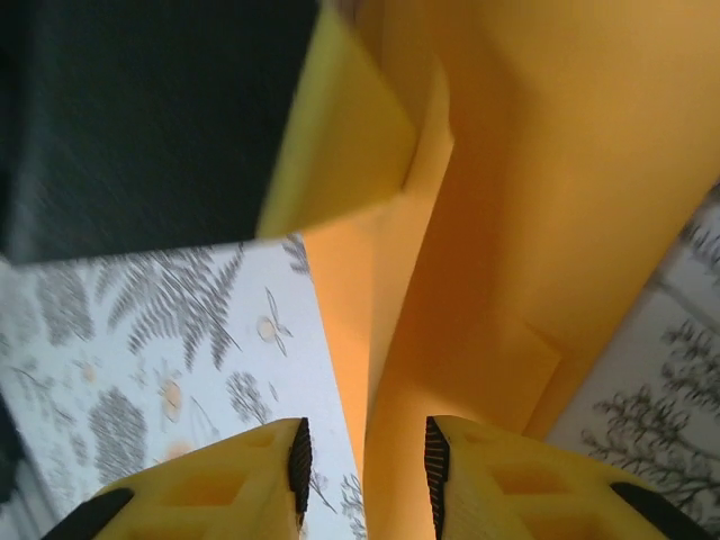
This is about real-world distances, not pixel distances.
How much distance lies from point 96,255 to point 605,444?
10.3 cm

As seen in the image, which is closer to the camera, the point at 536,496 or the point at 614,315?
the point at 536,496

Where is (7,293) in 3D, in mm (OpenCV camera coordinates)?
(-245, 16, 299)

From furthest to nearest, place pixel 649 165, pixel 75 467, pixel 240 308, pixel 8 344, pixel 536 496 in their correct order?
pixel 8 344 → pixel 75 467 → pixel 240 308 → pixel 649 165 → pixel 536 496

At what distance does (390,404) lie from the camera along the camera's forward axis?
0.117 m

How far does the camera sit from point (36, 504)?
0.928ft

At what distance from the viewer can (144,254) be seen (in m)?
0.065

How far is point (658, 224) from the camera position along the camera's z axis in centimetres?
8.5

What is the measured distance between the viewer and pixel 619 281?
89mm

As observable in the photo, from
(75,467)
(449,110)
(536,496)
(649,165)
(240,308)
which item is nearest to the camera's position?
(536,496)

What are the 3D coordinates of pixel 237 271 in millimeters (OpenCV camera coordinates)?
(-45, 1, 158)

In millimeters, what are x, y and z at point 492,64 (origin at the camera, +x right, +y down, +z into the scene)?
(30, -47, 101)

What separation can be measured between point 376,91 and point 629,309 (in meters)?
0.066

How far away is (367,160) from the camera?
0.263ft

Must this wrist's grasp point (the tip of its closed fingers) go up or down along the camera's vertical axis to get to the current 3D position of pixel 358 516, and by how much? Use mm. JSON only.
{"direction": "down", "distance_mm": 39}

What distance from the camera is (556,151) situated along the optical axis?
3.72 inches

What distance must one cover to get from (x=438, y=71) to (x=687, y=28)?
49 mm

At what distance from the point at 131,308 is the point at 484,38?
0.185 m

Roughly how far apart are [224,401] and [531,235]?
127 millimetres

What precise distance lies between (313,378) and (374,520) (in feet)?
0.145

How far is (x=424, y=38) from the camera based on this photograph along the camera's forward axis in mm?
109

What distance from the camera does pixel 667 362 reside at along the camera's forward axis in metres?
0.086

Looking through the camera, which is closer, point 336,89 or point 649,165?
point 336,89

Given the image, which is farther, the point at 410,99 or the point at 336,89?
the point at 410,99

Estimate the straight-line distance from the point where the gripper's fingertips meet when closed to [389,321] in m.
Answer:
0.031

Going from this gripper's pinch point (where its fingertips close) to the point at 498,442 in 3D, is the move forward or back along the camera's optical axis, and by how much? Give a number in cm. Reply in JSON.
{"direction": "back", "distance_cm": 1.7}

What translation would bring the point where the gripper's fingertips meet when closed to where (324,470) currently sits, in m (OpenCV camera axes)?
(-0.013, 0.028, 0.045)
